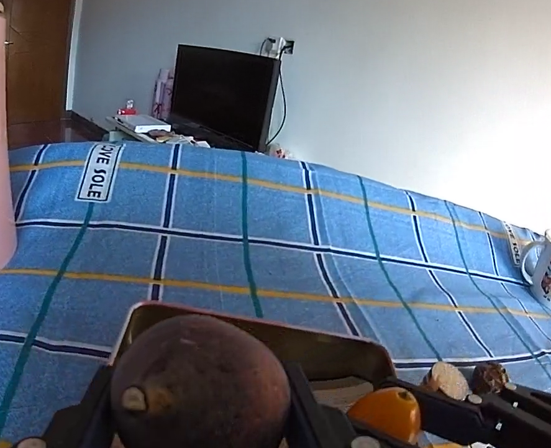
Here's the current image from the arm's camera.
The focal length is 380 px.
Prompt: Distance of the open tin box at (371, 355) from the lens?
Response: Around 20.9cm.

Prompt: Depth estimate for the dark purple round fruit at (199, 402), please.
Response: Around 7.6cm.

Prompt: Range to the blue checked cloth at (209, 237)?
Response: Around 35.7cm.

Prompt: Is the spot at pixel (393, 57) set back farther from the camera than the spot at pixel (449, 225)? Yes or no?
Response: Yes.

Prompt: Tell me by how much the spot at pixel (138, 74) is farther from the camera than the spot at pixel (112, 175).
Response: Around 227.6cm.

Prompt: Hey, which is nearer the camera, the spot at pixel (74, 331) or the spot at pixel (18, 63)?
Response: The spot at pixel (74, 331).

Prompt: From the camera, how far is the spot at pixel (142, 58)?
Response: Around 255.6cm.

